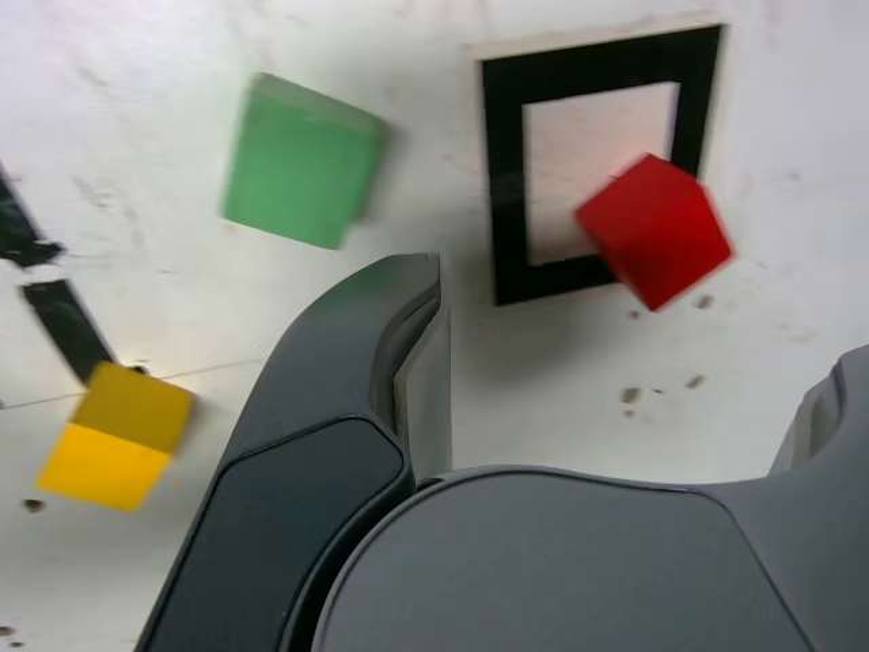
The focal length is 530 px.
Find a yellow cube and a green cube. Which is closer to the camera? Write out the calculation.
Yellow cube: pixel (122, 433), depth: about 21.4 cm
Green cube: pixel (308, 150), depth: about 16.2 cm
Depths: 16.2 < 21.4
Closer to the camera: green cube
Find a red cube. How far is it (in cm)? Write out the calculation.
Position in the image: (653, 227)
Opposite edges: (621, 176), (694, 281)
Size in pixels = sqrt((694 - 621)^2 + (281 - 176)^2) = 128 px
True size: about 5.2 cm
Distance from the camera = focal length * true size / size in pixels = 530 * 5.2 / 128 = 21.5 cm
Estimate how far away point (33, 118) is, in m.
0.178
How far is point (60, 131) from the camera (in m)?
0.181
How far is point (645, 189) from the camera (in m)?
0.209
